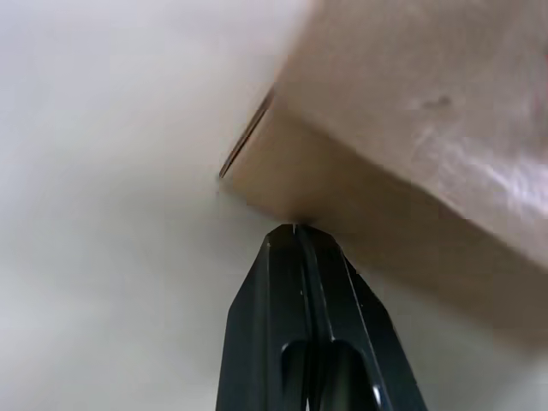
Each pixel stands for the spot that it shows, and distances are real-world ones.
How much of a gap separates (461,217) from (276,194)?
0.127 ft

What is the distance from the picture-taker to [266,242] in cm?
7.2

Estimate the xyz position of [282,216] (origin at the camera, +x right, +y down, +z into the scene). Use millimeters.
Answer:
(2, 2, 85)

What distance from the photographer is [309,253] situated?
0.070 metres

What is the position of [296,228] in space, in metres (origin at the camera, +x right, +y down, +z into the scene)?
(0.005, 0.005, 0.073)

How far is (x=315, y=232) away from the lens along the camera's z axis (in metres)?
0.071

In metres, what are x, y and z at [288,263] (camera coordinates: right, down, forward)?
(0.003, 0.011, 0.069)

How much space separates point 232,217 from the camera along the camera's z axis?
0.092 metres

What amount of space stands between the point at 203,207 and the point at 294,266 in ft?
0.112

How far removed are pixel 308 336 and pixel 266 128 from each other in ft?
0.125

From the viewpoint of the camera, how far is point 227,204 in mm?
92

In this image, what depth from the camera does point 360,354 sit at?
2.20 inches

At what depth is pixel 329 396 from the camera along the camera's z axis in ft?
0.201

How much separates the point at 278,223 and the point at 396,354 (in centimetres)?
4.2

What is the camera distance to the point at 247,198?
0.089m

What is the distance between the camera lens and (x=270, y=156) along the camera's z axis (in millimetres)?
70
